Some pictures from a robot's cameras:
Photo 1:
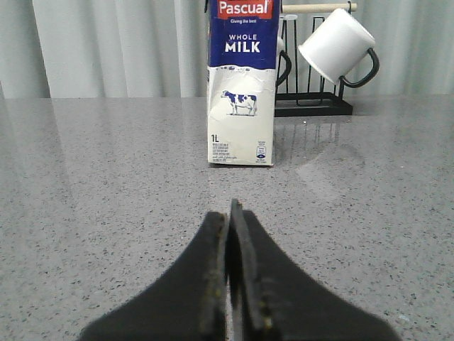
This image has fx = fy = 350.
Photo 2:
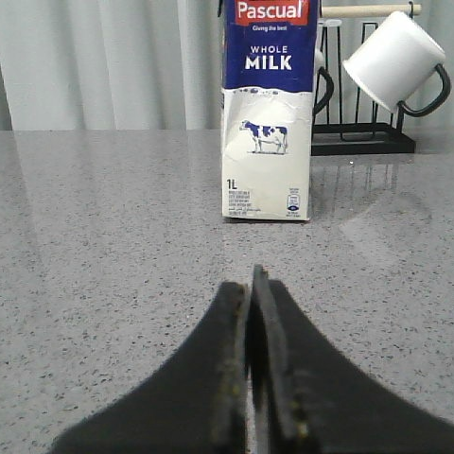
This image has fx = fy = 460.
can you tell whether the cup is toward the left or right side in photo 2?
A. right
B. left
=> A
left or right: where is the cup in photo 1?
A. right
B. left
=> A
